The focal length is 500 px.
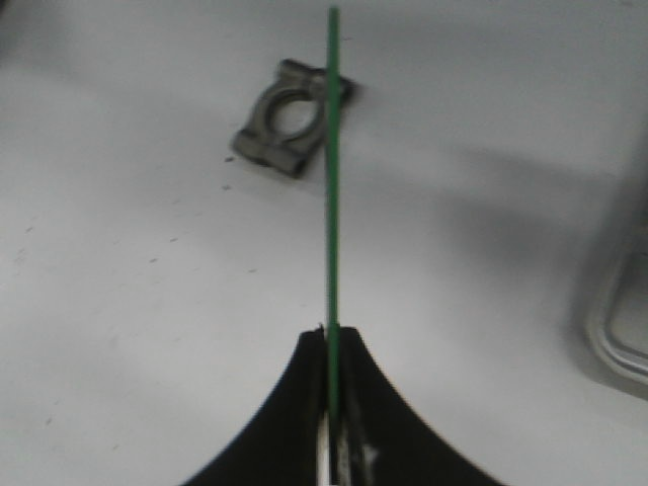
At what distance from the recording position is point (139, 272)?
25.6 centimetres

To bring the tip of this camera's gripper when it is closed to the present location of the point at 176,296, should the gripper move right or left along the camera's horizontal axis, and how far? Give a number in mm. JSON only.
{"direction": "left", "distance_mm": 74}

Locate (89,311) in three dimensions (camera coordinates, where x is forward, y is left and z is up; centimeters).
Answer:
(25.8, 11.9, -4.1)

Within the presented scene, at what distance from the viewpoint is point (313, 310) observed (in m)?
0.226

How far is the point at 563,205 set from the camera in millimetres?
209

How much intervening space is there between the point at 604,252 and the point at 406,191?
83 mm

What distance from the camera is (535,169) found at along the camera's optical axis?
21.6 cm

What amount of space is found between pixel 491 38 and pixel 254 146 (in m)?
0.123

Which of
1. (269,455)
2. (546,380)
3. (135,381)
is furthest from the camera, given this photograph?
(135,381)

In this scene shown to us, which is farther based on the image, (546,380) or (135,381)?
(135,381)

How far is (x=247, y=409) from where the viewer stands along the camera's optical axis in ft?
0.731

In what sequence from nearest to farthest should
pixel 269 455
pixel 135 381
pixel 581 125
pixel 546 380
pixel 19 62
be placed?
pixel 269 455, pixel 546 380, pixel 581 125, pixel 135 381, pixel 19 62

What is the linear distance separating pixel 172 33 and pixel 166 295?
5.98 inches

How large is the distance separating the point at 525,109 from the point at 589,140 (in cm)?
2.9

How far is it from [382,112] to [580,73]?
0.288ft

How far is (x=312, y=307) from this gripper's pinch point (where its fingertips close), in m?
0.111

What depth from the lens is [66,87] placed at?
302 mm

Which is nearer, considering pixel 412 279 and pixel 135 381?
pixel 412 279

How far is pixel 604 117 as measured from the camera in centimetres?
21.4

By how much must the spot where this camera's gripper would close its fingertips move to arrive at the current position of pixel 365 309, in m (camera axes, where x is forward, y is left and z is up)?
(0.104, -0.016, -0.002)

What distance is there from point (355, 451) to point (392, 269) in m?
0.155

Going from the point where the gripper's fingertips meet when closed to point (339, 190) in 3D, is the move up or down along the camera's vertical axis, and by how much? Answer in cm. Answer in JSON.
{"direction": "up", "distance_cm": 5.1}

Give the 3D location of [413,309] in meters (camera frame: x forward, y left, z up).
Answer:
(0.215, -0.040, -0.033)

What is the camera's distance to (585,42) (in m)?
0.224

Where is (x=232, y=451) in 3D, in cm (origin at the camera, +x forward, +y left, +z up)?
(7.0, 1.2, -3.1)

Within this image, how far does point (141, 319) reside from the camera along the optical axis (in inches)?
9.79

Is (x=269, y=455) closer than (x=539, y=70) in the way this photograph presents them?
Yes
